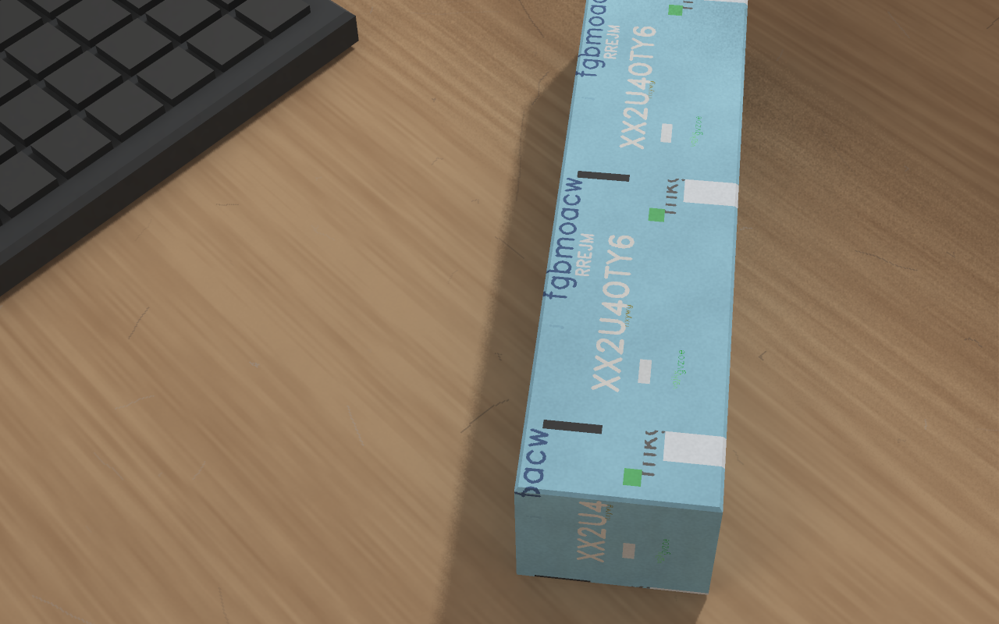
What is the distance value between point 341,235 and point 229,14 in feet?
0.287

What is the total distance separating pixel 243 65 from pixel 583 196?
0.414ft

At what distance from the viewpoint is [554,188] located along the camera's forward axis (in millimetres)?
438

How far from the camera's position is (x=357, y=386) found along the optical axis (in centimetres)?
39.6

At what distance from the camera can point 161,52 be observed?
1.490 feet

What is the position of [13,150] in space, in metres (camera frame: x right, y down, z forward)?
(-0.136, -0.045, 0.430)

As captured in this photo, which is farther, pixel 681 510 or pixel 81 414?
pixel 81 414

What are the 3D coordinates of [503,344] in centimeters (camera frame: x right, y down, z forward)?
(0.1, 0.9, 40.4)

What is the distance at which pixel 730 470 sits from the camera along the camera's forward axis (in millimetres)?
378

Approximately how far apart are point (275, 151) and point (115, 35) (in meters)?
0.060

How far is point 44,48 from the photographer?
0.454 meters

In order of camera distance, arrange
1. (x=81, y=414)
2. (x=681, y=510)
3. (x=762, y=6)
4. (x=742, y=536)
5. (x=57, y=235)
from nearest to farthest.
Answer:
1. (x=681, y=510)
2. (x=742, y=536)
3. (x=81, y=414)
4. (x=57, y=235)
5. (x=762, y=6)

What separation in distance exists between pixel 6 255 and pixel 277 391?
3.29 inches

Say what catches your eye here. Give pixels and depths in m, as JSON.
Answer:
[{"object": "box", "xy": [638, 304], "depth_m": 0.362}]

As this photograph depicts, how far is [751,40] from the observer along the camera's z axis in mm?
474

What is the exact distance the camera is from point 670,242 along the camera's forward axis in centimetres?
37.4

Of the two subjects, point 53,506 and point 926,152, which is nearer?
point 53,506

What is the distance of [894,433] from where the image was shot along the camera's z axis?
1.259ft
